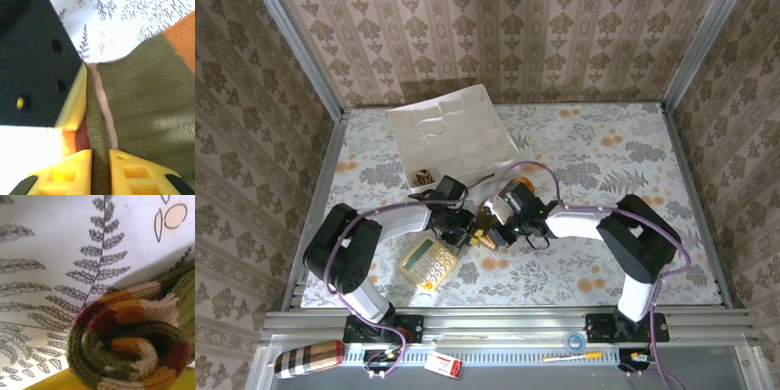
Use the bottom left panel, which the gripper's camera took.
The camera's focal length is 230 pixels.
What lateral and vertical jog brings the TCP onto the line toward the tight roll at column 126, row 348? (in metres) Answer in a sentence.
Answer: The sideways and vertical offset from the gripper's axis to the tight roll at column 126, row 348 is 0.000m right and 0.024m up.
